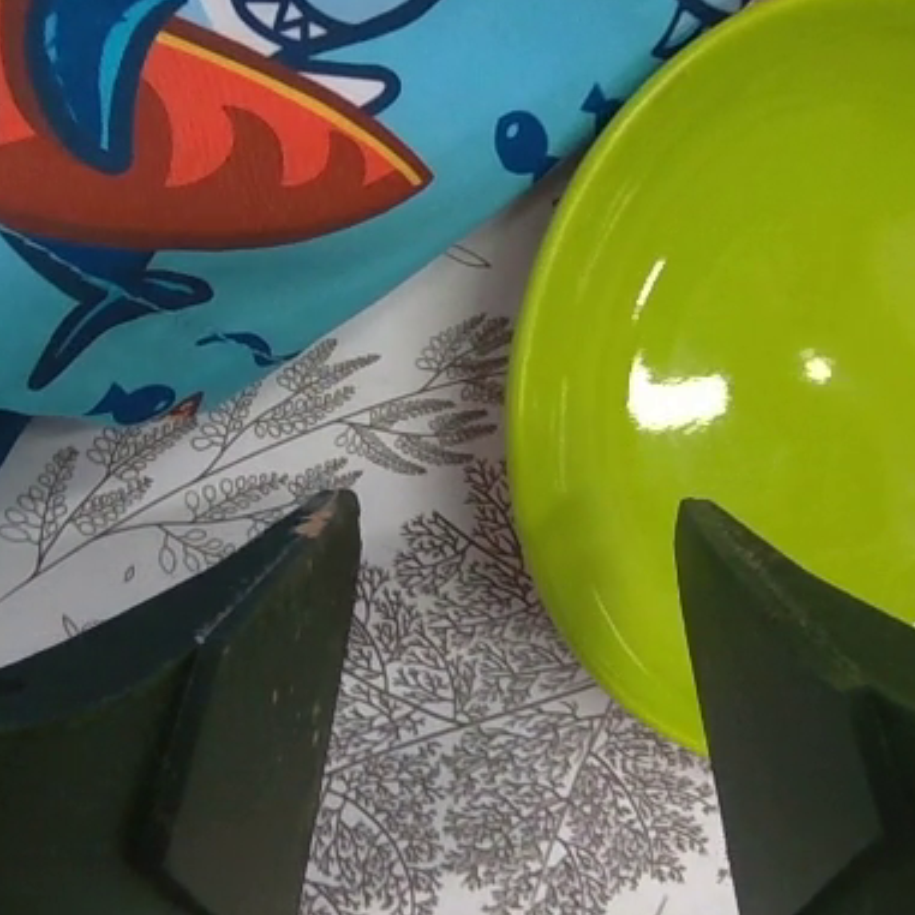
Gripper pointing at the green plate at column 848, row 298 with under 40 millimetres of offset from its axis? Reply YES or NO. NO
Along the approach axis only, how far from the fingertips to the green plate? (Unit: mm) around 57 millimetres
What's the distance from the claw tips to the blue patterned cloth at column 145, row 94? (Unit: mm) around 80 millimetres
